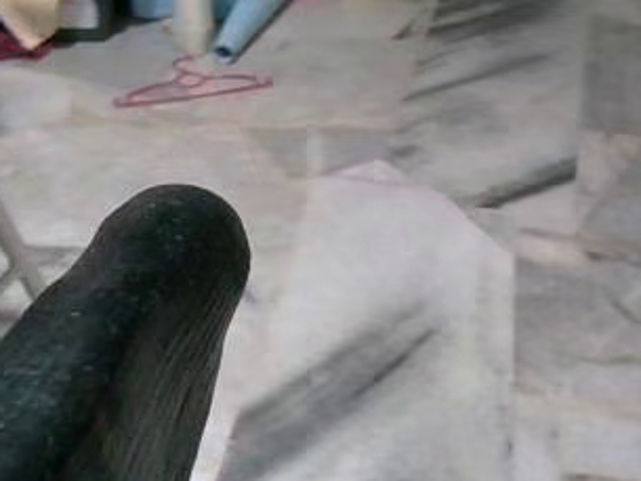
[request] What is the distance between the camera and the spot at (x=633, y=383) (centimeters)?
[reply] Approx. 105.1 cm.
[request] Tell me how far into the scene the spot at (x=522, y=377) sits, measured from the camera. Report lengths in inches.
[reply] Approx. 41.5 in.
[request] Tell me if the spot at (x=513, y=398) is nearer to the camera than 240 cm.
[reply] Yes.
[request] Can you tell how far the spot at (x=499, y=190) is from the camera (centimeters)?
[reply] Approx. 131.9 cm.
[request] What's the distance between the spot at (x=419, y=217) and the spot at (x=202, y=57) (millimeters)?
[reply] Approx. 544 mm.
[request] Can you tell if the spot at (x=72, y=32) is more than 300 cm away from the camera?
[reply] No.
